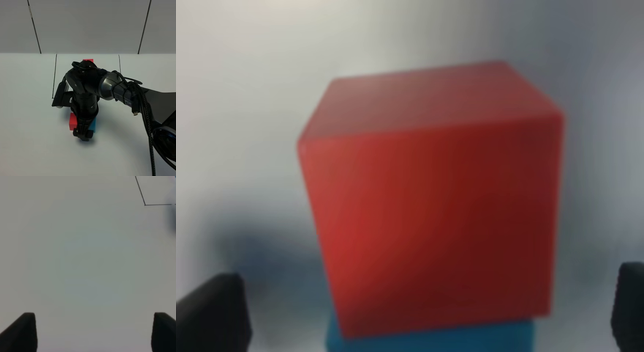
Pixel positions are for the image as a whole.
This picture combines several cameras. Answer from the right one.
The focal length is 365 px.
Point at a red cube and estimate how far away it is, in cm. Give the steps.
Location: (432, 199)
Endpoints: (311, 207), (557, 207)
Apparent span = 557 − 311 = 246 px
True span ≈ 4.9 cm
Depth = focal length × true span ÷ apparent span = 365 × 4.9 ÷ 246 = 7.3 cm
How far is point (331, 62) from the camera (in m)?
0.102
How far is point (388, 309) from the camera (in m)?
0.084
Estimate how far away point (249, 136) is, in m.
0.111
